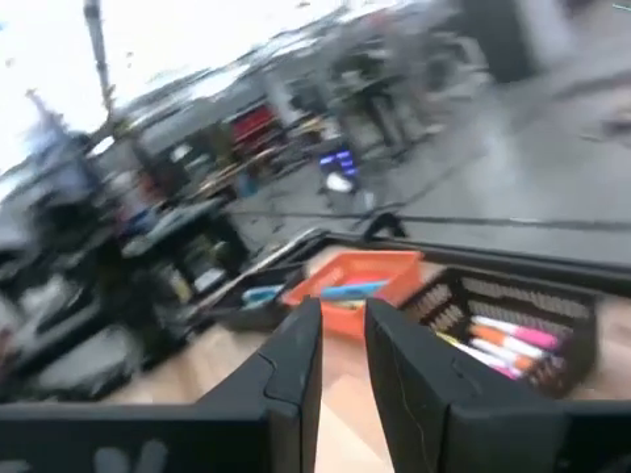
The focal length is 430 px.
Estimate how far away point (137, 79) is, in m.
3.899
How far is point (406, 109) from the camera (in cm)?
424.7
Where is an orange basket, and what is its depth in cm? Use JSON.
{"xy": [356, 267], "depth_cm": 56.2}
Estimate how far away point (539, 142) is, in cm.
323.7
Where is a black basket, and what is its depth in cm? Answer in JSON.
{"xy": [464, 294], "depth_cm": 39.9}
